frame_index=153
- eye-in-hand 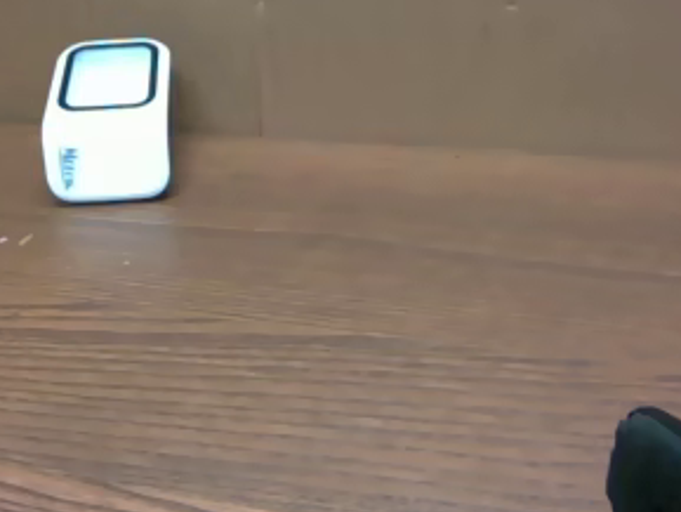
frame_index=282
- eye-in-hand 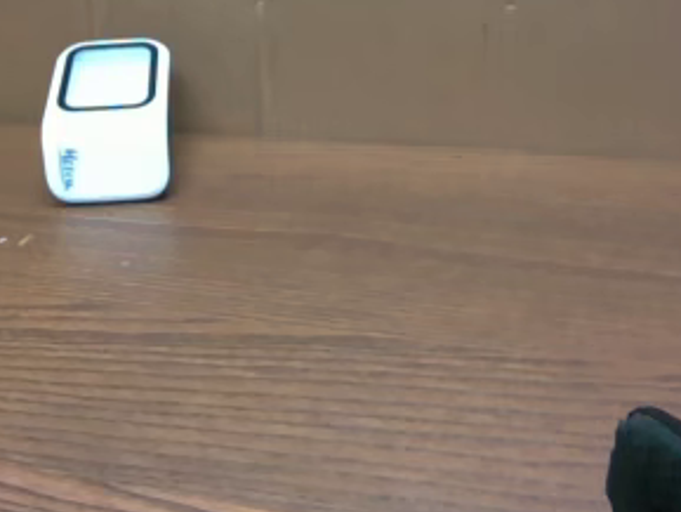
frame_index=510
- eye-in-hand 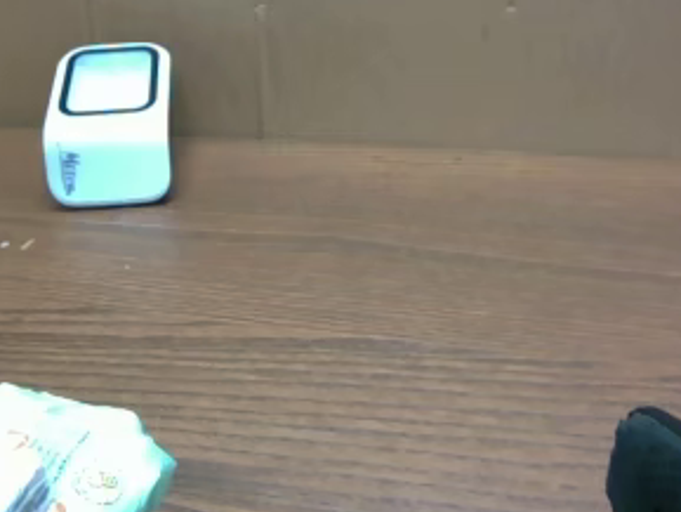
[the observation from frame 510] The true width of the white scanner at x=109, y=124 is 9 cm.
